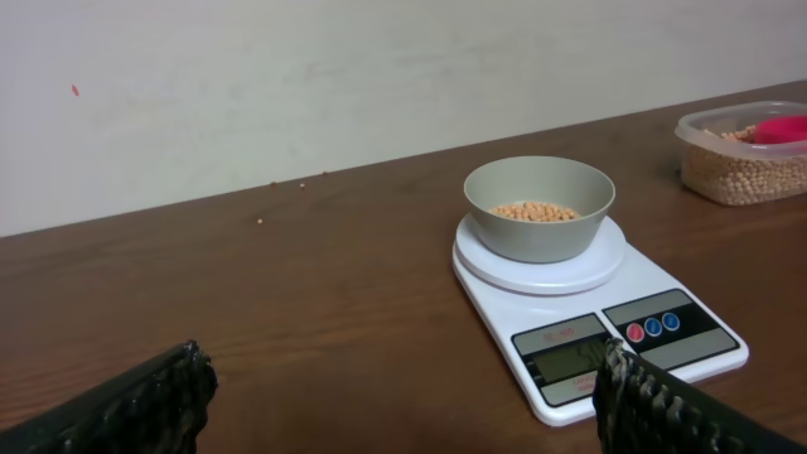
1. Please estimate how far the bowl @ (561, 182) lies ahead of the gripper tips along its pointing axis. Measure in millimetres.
285 millimetres
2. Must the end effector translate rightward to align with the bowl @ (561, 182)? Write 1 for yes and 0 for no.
1
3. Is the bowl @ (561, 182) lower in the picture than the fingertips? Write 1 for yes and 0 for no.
0
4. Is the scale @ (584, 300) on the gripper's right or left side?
right
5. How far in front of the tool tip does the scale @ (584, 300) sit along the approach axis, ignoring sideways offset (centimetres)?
17.9 centimetres
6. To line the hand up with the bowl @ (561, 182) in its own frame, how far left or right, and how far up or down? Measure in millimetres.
right 142 millimetres, then down 55 millimetres
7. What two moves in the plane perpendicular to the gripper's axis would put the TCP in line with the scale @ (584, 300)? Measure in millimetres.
right 133 millimetres, then down 111 millimetres
